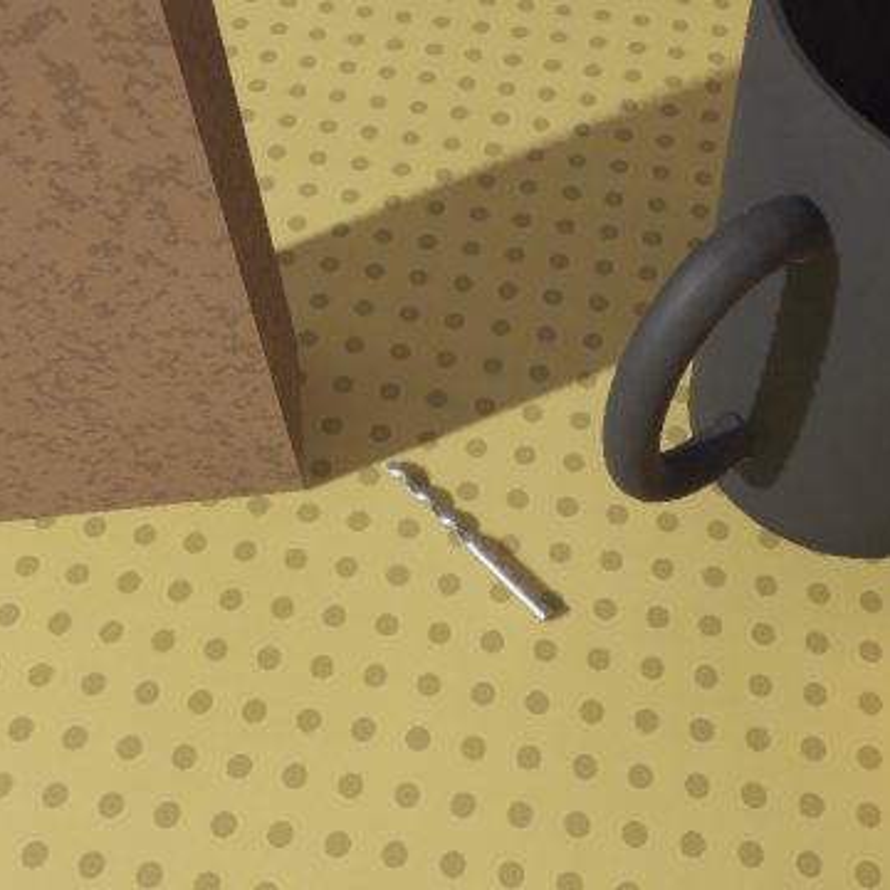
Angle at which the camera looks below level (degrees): 61 degrees
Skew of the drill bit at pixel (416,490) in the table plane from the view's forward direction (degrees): 40 degrees
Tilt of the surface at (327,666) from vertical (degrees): 90 degrees
